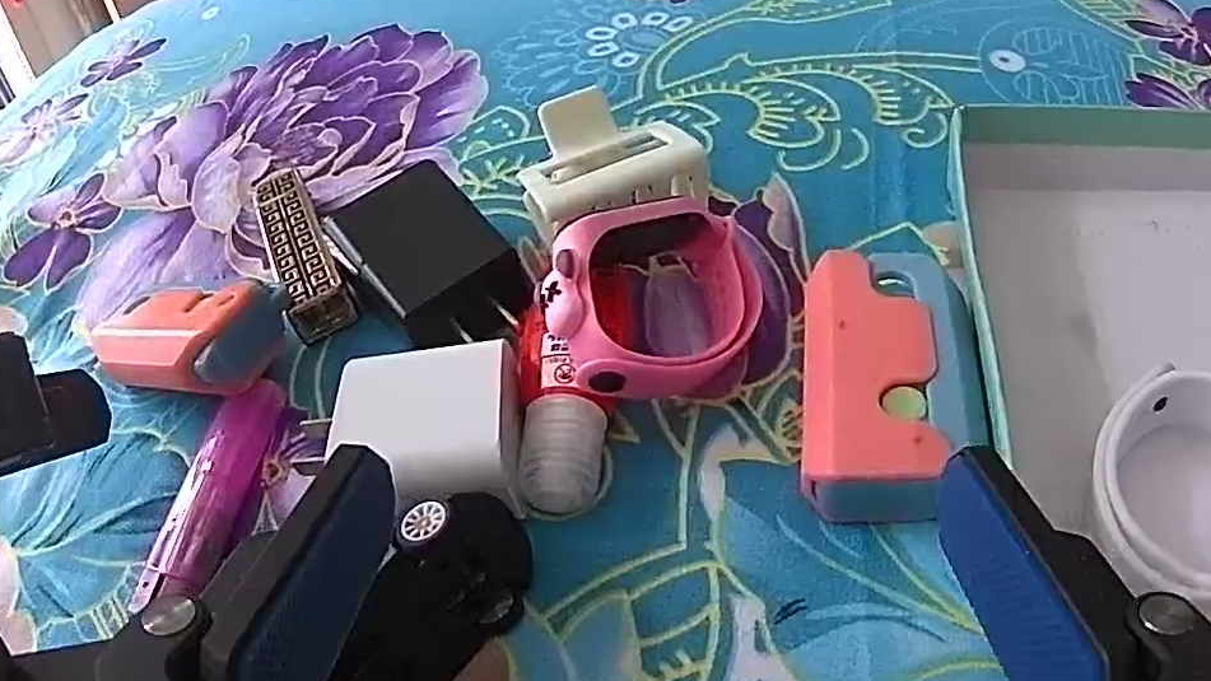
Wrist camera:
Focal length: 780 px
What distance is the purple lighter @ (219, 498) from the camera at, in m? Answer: Somewhere near 0.17 m.
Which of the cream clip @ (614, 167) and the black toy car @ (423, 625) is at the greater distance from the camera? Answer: The cream clip is more distant.
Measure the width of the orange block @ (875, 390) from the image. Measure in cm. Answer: Close to 3 cm.
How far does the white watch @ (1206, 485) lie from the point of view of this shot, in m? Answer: Estimated at 0.15 m.
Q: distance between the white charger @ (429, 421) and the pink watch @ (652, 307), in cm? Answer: Somewhere around 8 cm.
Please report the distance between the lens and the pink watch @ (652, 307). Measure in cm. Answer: About 22 cm.
